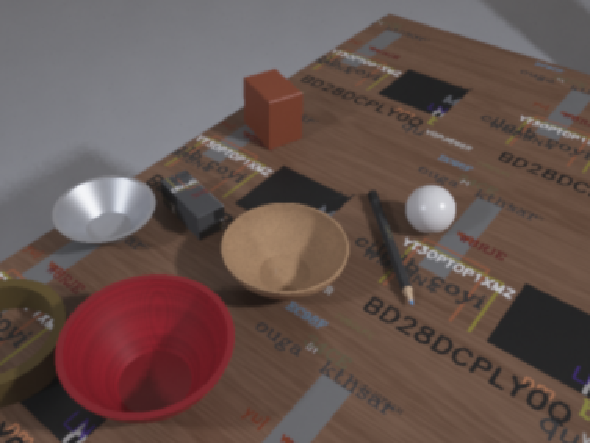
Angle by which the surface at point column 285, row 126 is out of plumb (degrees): 0°
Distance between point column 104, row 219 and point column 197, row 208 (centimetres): 8.4 cm
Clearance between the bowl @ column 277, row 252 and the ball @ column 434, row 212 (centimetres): 6.6 cm
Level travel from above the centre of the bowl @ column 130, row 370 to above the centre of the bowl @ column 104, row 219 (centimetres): 15.9 cm
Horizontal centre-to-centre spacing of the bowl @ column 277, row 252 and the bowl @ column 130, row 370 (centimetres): 13.3 cm
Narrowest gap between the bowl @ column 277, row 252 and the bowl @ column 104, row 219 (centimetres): 6.5 cm
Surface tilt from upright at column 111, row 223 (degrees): 90°
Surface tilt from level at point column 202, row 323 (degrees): 60°
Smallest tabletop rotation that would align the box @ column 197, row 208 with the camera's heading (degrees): 40°
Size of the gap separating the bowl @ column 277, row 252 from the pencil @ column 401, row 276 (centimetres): 4.4 cm
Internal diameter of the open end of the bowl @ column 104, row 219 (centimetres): 7.6 cm
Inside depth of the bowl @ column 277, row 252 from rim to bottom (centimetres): 3.0 cm
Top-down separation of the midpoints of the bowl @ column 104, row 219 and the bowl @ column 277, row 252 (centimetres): 15.3 cm
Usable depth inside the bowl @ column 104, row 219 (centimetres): 2.2 cm
